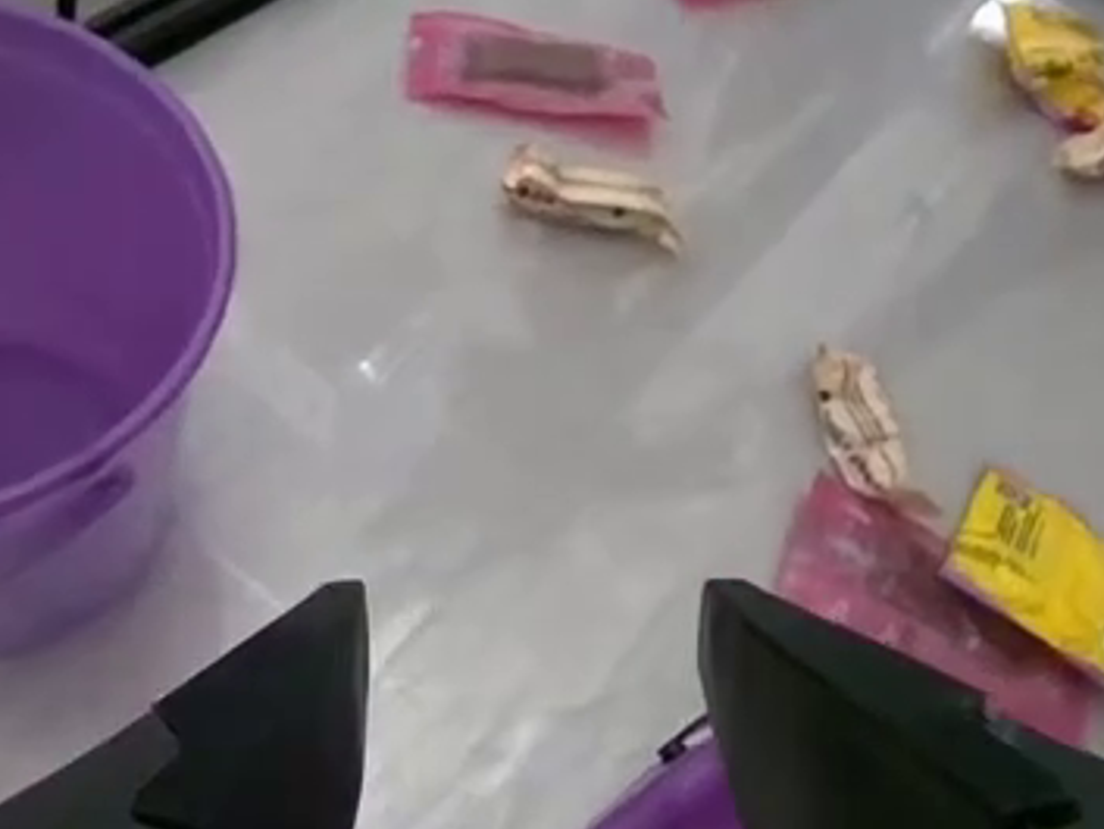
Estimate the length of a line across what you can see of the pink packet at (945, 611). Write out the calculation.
Actual span ≈ 11.5 cm
Edge pixels: (790, 527), (1092, 691)
Span in pixels = √((1092 - 790)² + (691 - 527)²) = 344 px
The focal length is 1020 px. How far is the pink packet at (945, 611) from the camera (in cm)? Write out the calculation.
Depth = focal length · actual span / span in pixels = 1020 · 11.5 / 344 = 34.1 cm
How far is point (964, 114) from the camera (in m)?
0.491
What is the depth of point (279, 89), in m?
0.409
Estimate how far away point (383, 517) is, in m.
0.324
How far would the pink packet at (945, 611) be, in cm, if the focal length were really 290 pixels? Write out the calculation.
Depth = focal length · actual span / span in pixels = 290 · 11.5 / 344 = 9.7 cm
